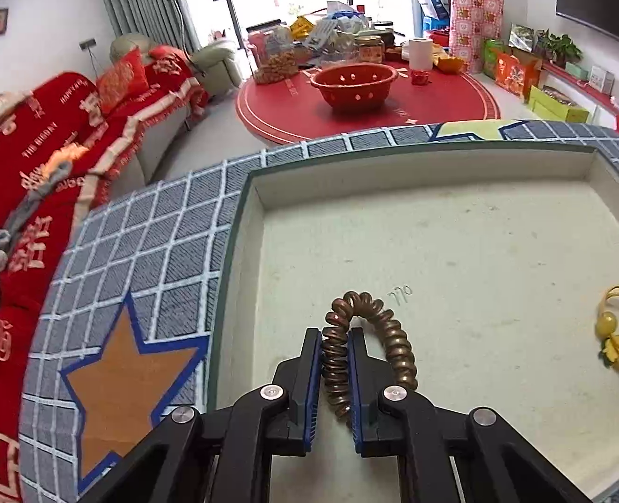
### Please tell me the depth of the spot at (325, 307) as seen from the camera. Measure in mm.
148

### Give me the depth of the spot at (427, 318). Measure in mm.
130

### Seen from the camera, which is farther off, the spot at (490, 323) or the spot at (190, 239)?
spot at (190, 239)

